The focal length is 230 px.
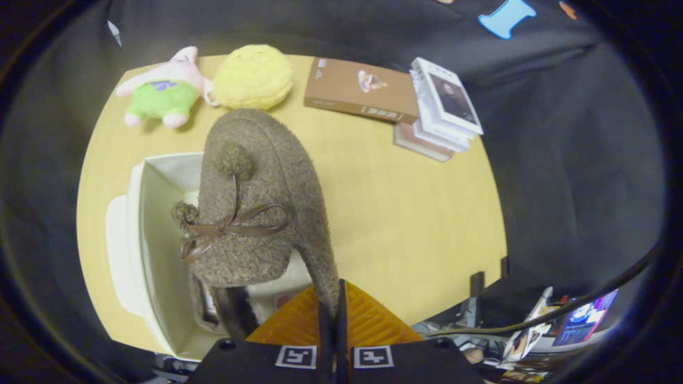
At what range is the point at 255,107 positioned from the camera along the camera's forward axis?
39.2cm

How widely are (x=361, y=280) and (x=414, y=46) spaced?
33.60 inches

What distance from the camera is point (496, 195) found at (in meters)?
0.65

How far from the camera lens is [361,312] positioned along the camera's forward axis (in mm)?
100

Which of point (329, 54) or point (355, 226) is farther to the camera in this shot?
point (329, 54)

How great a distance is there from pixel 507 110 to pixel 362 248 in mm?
1126

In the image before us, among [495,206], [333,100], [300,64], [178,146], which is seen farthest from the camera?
[495,206]

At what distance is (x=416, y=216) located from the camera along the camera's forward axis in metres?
0.48

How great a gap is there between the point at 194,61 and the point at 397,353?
24.79 inches

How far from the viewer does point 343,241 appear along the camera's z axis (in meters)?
0.41

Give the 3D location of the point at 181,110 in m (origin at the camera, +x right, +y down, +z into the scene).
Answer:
(-0.290, -0.175, 0.314)

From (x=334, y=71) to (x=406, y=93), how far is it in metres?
0.18

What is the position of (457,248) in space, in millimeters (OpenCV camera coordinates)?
(289, 158, 500)

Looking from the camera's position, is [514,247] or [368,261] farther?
[514,247]

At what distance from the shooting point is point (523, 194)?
908mm

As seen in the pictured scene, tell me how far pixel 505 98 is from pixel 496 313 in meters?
1.69

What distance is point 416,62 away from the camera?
1.824 ft

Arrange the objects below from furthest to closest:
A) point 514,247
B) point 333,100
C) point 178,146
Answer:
1. point 514,247
2. point 333,100
3. point 178,146

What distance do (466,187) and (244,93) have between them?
0.62 meters

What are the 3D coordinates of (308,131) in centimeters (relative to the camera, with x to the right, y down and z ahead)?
(-6.9, -14.7, 46.4)

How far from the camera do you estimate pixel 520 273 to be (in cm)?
96.7

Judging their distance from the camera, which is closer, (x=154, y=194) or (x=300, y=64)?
(x=154, y=194)

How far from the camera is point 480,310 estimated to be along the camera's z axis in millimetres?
1326
